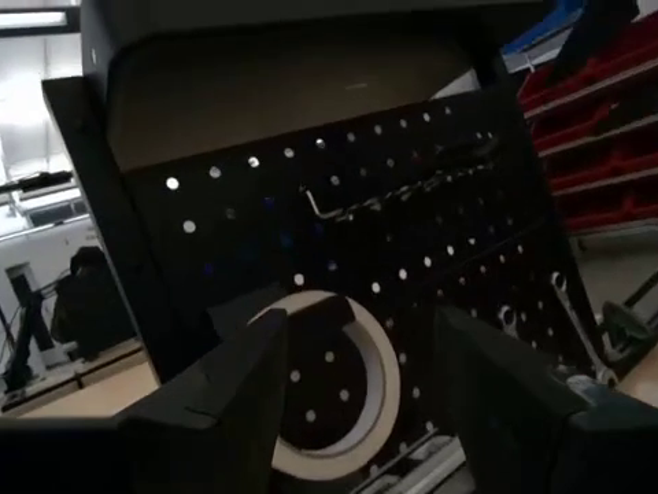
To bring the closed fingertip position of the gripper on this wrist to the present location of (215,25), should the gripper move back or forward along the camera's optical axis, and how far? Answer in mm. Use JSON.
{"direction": "forward", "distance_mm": 123}

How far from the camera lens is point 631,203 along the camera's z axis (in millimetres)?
3186

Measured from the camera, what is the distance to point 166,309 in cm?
29.0

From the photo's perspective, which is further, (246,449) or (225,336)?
(225,336)

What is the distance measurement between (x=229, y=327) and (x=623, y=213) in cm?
369.8

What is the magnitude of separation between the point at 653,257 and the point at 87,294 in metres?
3.598

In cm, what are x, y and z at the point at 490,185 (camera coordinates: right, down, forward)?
(16.9, -6.4, 46.5)

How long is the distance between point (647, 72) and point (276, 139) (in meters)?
3.400

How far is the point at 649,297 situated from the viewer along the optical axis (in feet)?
8.213

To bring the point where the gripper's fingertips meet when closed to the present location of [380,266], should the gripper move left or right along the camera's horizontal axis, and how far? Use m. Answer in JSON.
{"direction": "right", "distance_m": 0.034}

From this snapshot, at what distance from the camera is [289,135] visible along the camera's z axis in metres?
0.361

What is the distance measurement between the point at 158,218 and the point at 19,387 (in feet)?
7.587

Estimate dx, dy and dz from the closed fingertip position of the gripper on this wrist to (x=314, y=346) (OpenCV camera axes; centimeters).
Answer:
(-1.8, 4.0, 15.9)

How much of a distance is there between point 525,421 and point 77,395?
1649mm

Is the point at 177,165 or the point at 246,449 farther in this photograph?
the point at 177,165

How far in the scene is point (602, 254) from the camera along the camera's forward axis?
11.412 ft

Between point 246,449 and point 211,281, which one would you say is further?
point 211,281

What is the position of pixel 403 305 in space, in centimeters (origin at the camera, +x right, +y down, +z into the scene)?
(6.5, 5.1, 38.8)

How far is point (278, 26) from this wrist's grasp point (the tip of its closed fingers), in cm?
21.3

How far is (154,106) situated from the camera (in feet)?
0.906

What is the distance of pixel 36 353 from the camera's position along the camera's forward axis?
221.5cm

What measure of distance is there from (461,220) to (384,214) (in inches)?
3.65

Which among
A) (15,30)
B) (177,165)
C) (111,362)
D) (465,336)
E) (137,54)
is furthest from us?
(15,30)

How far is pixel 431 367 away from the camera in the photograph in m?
0.391

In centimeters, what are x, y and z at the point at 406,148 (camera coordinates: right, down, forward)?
(7.3, -9.2, 41.8)

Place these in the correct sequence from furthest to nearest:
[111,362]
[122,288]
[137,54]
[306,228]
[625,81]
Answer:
[625,81] > [111,362] > [306,228] > [122,288] > [137,54]

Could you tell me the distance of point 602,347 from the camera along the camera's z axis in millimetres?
507
